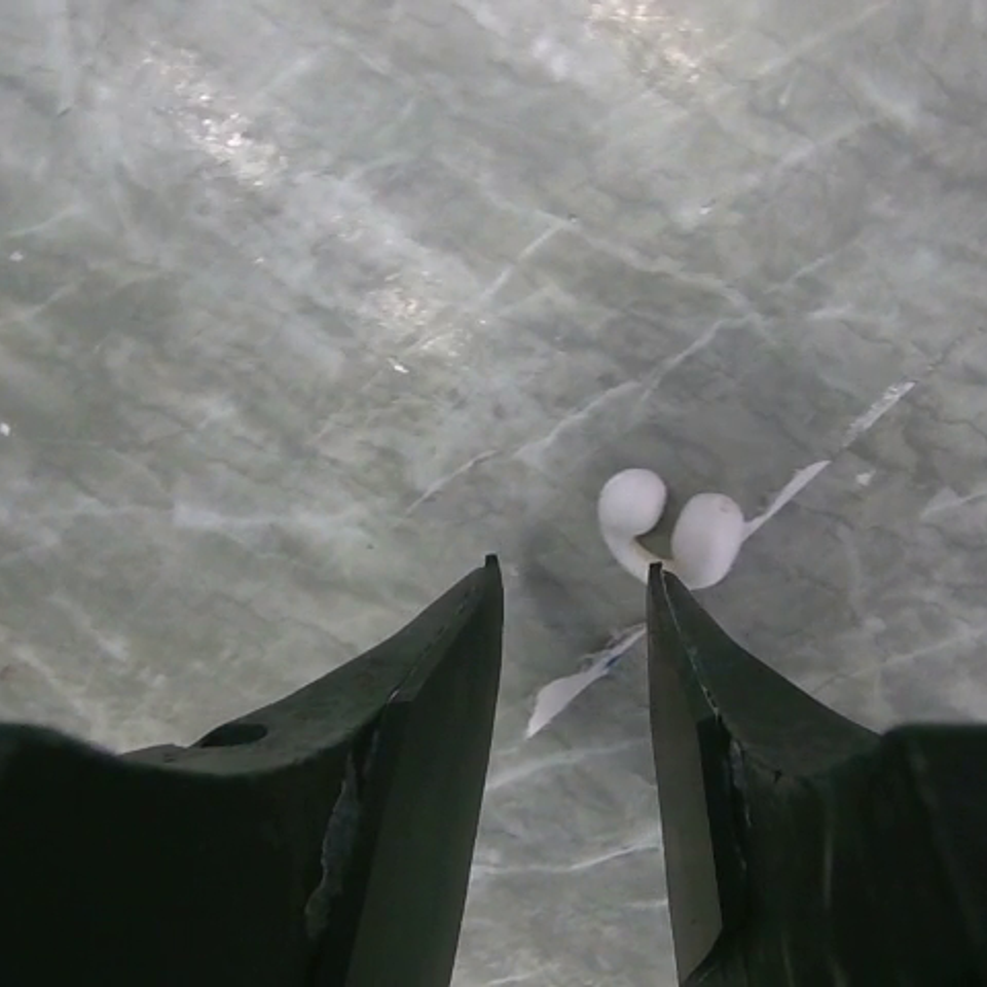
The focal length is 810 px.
The side offset from the fingertips to the white earbud works out to 0.01 meters to the right.
